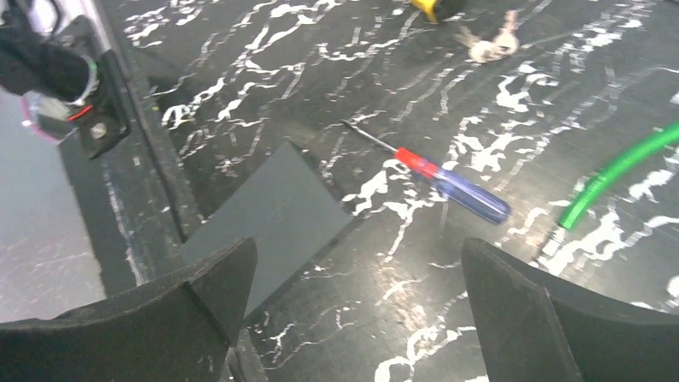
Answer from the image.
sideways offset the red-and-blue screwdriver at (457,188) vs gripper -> right: 0.085 m
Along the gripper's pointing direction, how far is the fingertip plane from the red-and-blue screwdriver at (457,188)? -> 0.113 m
